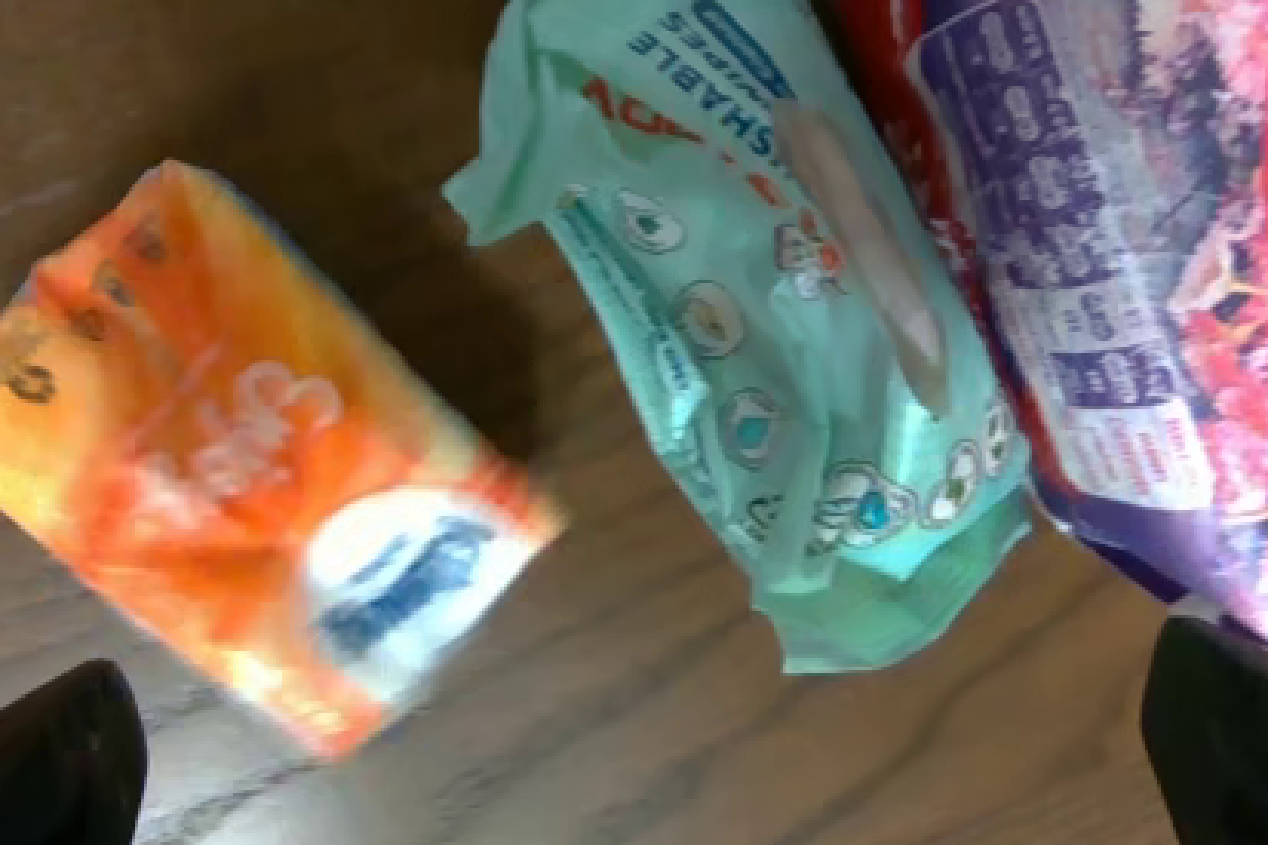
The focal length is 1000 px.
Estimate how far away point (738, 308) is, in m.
0.14
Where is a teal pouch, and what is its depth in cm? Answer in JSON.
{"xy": [683, 152], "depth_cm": 12.8}
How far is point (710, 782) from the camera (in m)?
0.18
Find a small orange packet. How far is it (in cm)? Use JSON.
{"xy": [185, 416], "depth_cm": 12.9}
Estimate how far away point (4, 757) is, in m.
0.08
